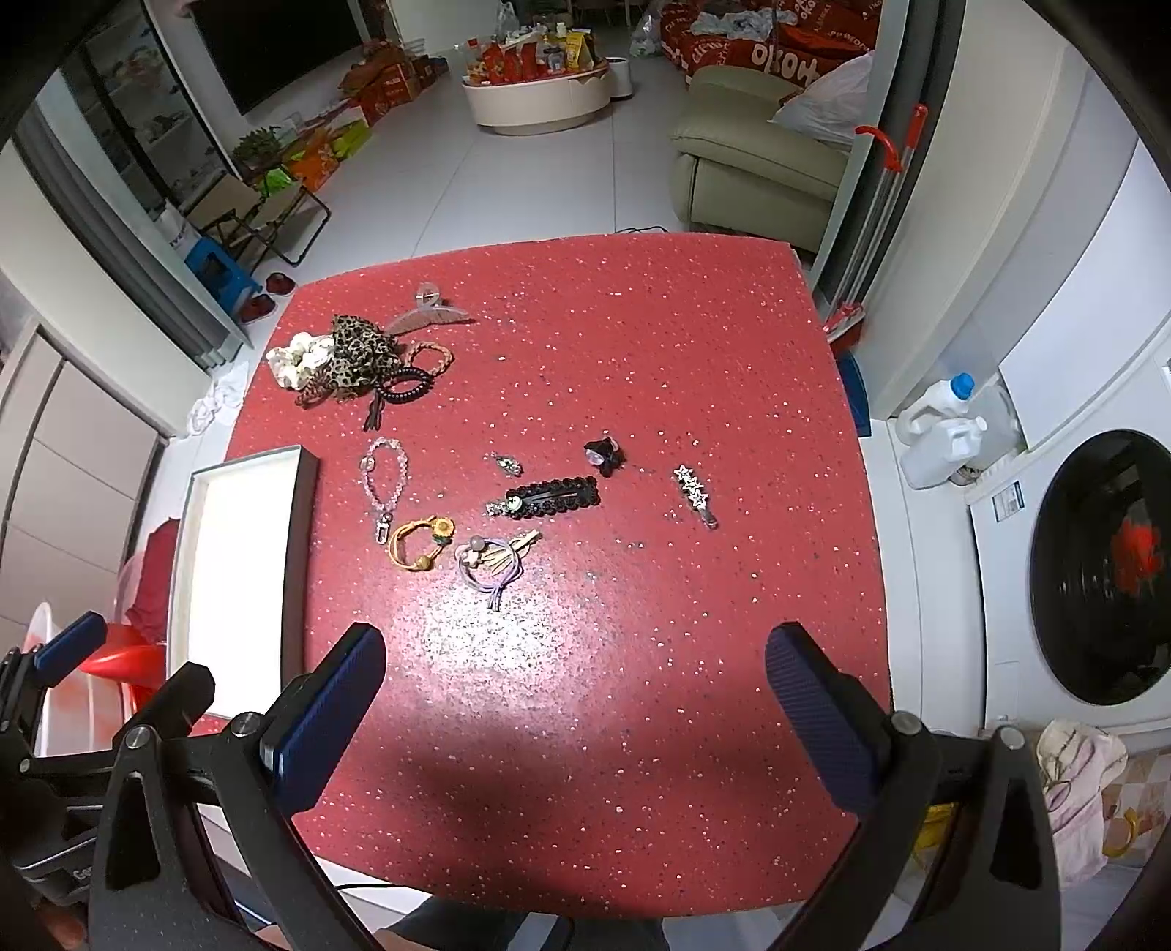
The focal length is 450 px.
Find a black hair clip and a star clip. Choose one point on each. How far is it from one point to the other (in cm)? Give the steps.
Black hair clip: at (552, 497), depth ≈ 39.4 cm
Star clip: at (694, 493), depth ≈ 37.9 cm
Offset across the image ≈ 12.3 cm
Depth offset = 39.4 − 37.9 = 1.5 cm
Straight-line distance = √(offset across the image² + depth offset²) = √(12.3² + 1.5²) = 12.4 cm
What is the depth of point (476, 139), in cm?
182.2
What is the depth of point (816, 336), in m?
0.440
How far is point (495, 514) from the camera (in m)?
0.397
